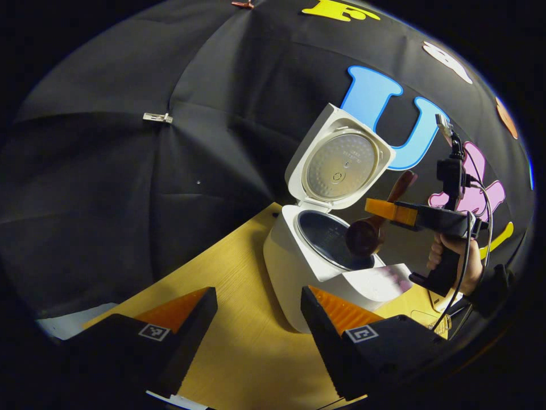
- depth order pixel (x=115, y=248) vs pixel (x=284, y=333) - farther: pixel (x=115, y=248)
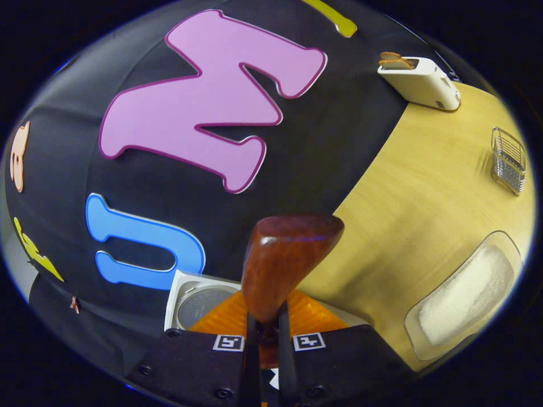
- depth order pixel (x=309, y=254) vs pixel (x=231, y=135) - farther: pixel (x=231, y=135)
